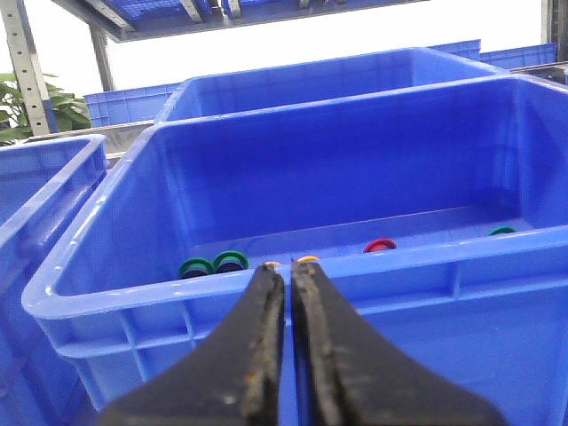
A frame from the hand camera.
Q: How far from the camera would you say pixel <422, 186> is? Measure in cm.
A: ~53.9 cm
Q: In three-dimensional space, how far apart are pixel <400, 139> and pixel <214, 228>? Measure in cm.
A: ~25.0 cm
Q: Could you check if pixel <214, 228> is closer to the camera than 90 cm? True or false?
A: true
